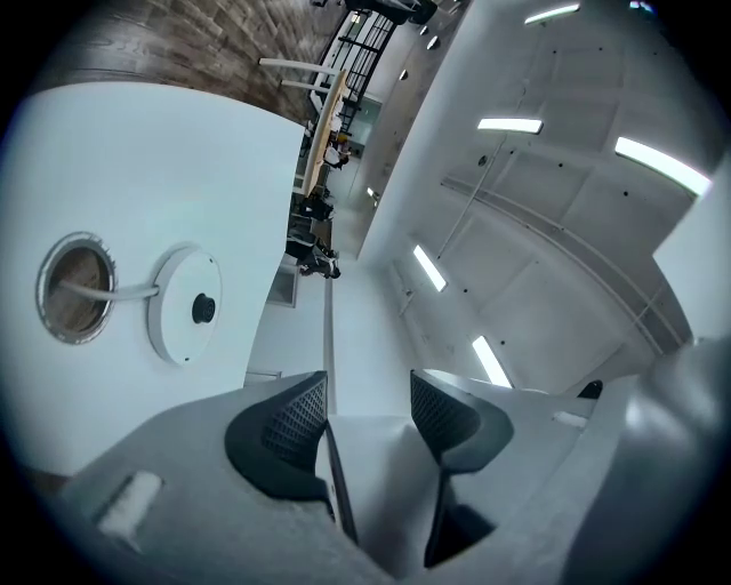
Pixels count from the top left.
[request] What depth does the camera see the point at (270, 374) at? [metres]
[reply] 1.557 metres
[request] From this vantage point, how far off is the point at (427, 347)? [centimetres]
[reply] 275.7 centimetres
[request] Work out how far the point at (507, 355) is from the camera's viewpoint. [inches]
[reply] 66.9 inches
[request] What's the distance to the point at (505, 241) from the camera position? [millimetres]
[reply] 2001 millimetres
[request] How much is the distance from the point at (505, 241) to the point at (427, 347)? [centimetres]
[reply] 204.9 centimetres
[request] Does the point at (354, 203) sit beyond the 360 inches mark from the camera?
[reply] no
